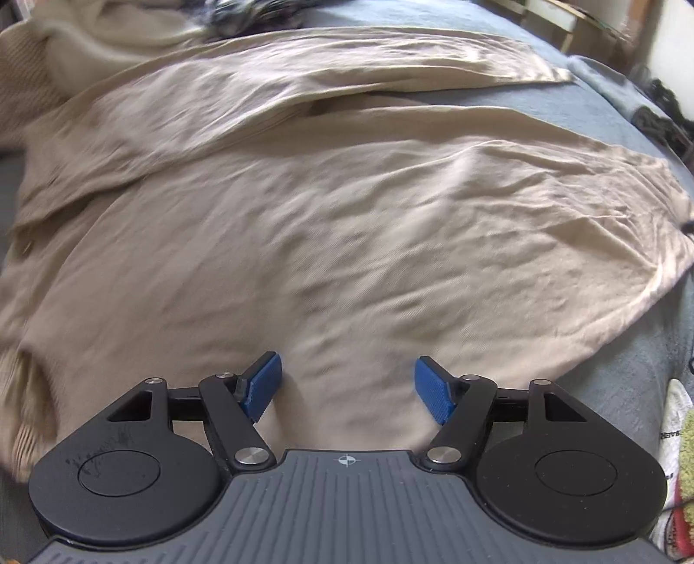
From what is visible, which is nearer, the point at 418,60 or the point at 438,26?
the point at 418,60

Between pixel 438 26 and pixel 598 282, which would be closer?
pixel 598 282

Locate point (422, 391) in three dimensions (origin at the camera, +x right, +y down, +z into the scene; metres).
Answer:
(0.031, 0.045, 0.130)

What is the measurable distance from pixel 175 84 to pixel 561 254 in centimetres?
38.0

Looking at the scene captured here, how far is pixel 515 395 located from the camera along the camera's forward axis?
0.296ft

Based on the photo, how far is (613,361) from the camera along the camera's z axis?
0.566 feet

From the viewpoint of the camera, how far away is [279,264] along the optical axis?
17.7cm

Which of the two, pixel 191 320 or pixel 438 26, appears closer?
pixel 191 320

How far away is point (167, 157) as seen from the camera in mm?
201

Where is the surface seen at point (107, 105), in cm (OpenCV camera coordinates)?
(-27.3, -20.5, 25.2)

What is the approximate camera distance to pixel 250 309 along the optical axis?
0.539ft

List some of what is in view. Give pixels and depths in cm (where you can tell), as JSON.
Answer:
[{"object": "beige trousers", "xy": [347, 226], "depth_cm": 19.3}, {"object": "grey-blue bed", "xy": [641, 369]}]

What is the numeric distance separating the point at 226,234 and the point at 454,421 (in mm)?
159

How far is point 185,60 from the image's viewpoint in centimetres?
30.0

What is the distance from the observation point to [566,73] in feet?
1.418

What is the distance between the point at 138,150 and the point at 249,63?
18.6cm

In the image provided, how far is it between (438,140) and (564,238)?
0.129 m

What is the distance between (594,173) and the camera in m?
0.271
